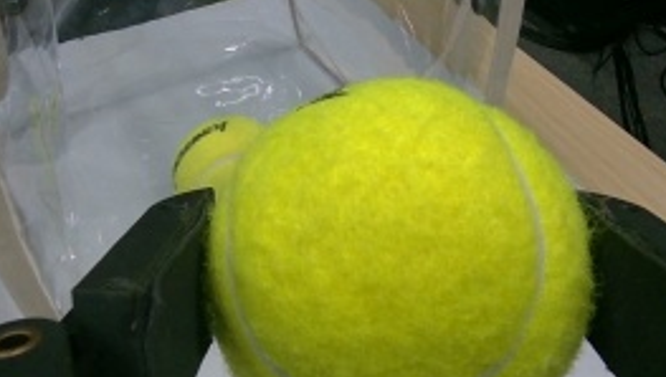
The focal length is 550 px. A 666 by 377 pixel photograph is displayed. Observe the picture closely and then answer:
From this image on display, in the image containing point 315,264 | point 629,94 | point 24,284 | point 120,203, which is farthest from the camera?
point 629,94

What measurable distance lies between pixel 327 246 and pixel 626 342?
0.161 ft

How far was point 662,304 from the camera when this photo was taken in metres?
0.070

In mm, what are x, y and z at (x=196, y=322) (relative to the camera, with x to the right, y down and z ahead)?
(-20, 20, 81)

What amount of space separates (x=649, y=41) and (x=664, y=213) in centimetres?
151.5

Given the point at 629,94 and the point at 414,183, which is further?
the point at 629,94

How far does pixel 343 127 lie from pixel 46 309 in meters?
0.190

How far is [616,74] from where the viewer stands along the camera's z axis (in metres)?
1.513

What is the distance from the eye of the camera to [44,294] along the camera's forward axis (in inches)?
8.14

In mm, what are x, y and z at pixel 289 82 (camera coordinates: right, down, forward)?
(-33, -81, 421)

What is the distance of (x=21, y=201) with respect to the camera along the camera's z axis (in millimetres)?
333

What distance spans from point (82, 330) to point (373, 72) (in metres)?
0.390

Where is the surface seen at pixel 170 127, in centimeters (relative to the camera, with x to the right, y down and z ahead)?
(-11.2, -4.2, 38.4)

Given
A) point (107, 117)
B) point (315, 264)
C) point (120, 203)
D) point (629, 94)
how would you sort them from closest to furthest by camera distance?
point (315, 264) < point (120, 203) < point (107, 117) < point (629, 94)

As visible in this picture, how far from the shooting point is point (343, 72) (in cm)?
43.2

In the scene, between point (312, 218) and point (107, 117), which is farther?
point (107, 117)

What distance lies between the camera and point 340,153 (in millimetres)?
64

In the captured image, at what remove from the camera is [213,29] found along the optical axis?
1.510 ft

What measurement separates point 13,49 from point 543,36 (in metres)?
1.650

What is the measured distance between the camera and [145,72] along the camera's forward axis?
42.2 cm

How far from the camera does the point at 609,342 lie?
0.269ft

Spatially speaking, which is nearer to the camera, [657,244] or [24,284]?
[657,244]

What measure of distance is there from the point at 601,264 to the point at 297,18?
1.402 feet
